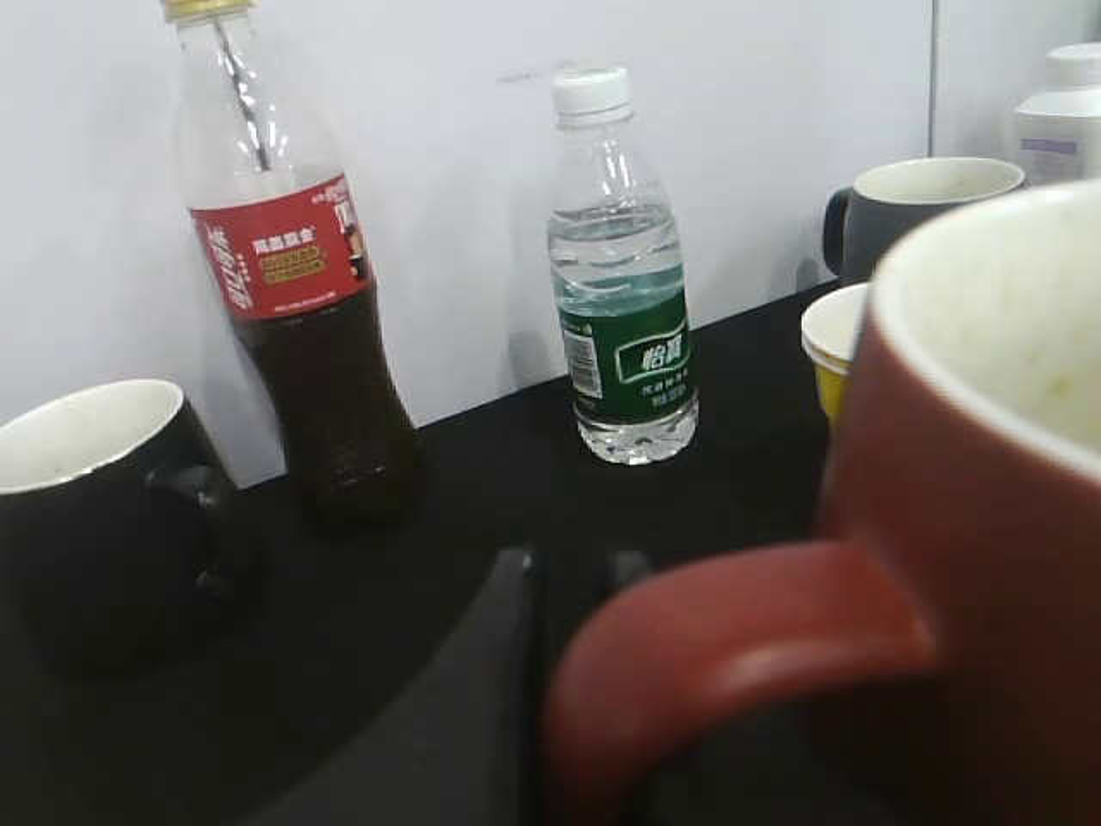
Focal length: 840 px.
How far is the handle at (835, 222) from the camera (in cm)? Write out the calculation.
True span ≈ 4.8 cm
Edge pixels: (829, 269), (840, 189)
Apparent span = √((840 − 829)² + (269 − 189)²) = 81 px
Distance = focal length × true span / apparent span = 840 × 4.8 / 81 = 49.8 cm
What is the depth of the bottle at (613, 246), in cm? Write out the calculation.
True span ≈ 17.4 cm
Edge pixels: (591, 67), (641, 463)
Apparent span = √((641 − 591)² + (463 − 67)²) = 399 px
Distance = focal length × true span / apparent span = 840 × 17.4 / 399 = 36.6 cm
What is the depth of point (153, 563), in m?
0.315
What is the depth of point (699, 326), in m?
0.519
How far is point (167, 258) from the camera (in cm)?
38.3
